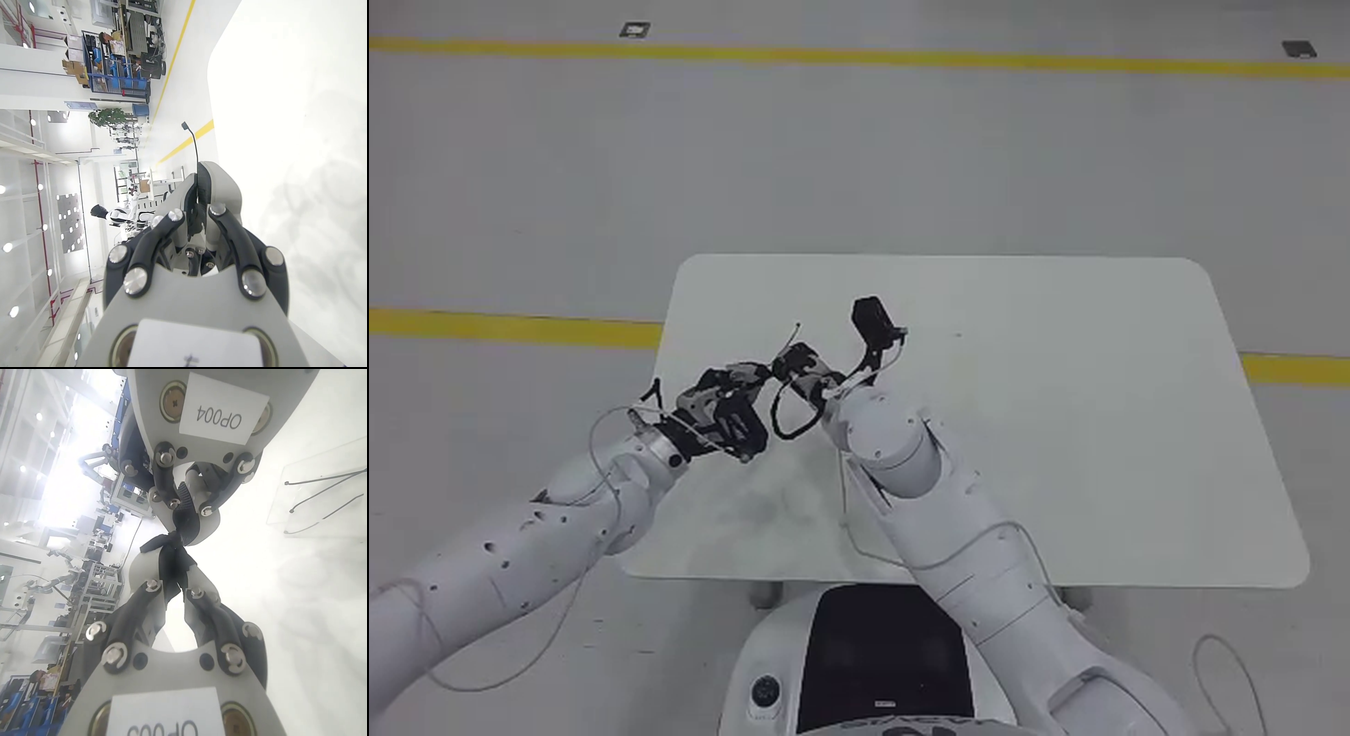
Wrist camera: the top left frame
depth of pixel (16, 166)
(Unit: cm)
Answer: Approximately 519.3cm
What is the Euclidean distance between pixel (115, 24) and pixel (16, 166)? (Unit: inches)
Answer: Approximately 199.4in
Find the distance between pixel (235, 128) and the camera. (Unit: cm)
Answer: Approximately 33.3cm
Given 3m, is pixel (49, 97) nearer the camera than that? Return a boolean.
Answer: False
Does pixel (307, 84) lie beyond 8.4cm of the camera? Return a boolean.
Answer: True
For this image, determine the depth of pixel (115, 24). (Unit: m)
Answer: Approximately 2.943m
